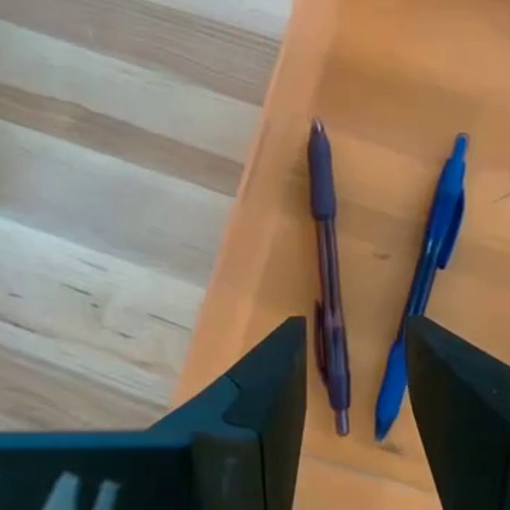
> Gust hitting the blue pen at pixel <445, 214> on its outward-facing side: would it move left or right in the photo?
A: left
B: right
A
> As a shutter curtain closes across the frame starting from the right, which is hidden last, the purple pen at pixel <332, 359> or the blue pen at pixel <445, 214>?
A: the purple pen
B: the blue pen
A
